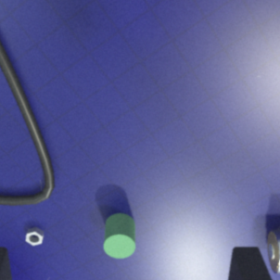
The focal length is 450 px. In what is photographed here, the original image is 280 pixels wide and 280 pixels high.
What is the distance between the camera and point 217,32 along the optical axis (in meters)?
0.219

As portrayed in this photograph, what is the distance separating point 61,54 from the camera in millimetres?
223

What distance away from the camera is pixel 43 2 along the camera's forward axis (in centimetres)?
21.1

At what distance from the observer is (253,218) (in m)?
0.274

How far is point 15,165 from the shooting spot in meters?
0.254

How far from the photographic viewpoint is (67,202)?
0.267 meters

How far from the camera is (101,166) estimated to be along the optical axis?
0.836 ft

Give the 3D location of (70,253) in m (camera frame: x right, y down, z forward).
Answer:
(-0.045, 0.074, 0.287)

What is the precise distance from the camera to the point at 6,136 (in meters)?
0.245

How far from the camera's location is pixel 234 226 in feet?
0.909
